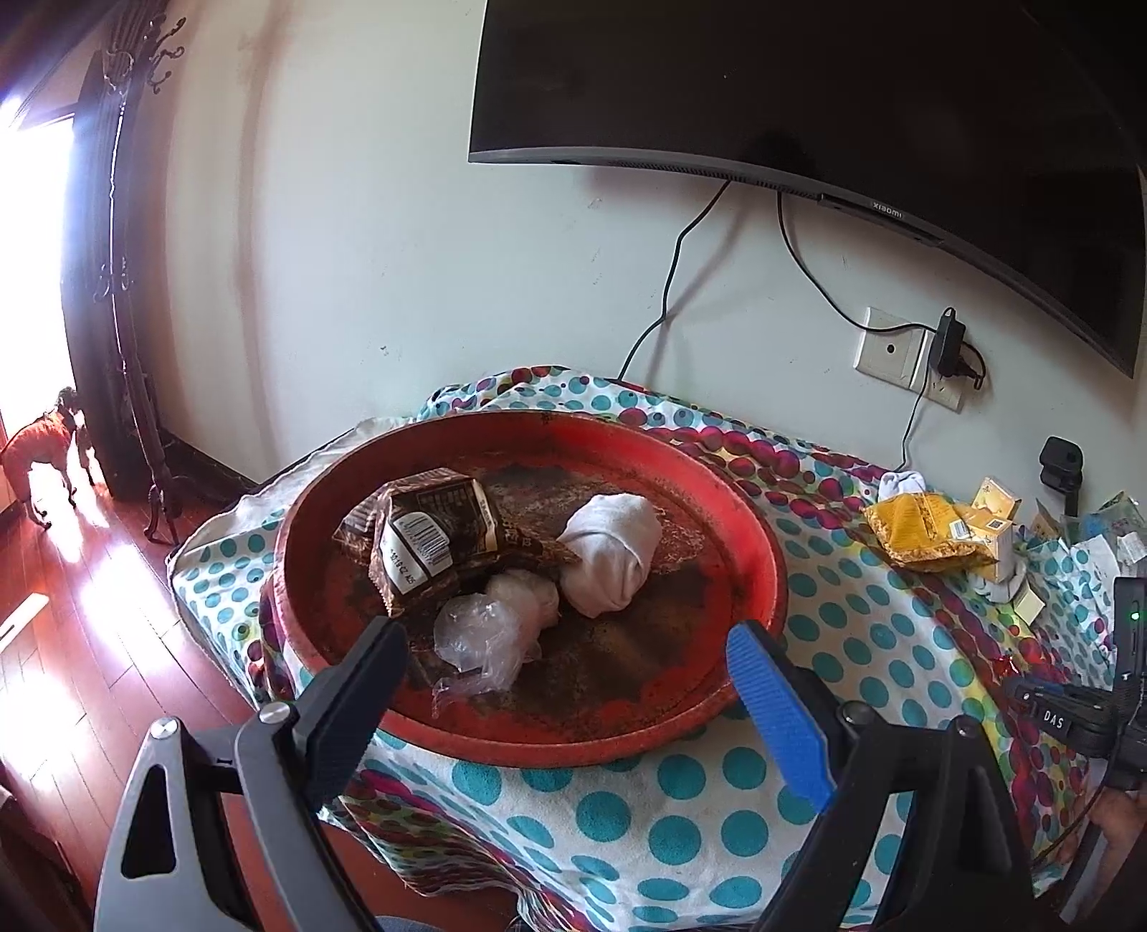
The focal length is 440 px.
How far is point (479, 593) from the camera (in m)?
0.223
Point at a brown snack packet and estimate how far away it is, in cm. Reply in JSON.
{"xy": [431, 535], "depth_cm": 20.8}
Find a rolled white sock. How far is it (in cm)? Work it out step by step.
Pixel: (612, 556)
Edge pixels: (558, 537), (650, 568)
Size in pixels = sqrt((650 - 558)**2 + (568 - 537)**2) = 97 px
Physical size ~ 5.7 cm
Distance from the camera = focal length * physical size / size in pixels = 440 * 5.7 / 97 = 25.9 cm
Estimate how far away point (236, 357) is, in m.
0.930
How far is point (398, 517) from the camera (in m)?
0.211
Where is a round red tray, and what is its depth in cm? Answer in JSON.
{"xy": [752, 544], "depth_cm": 29.0}
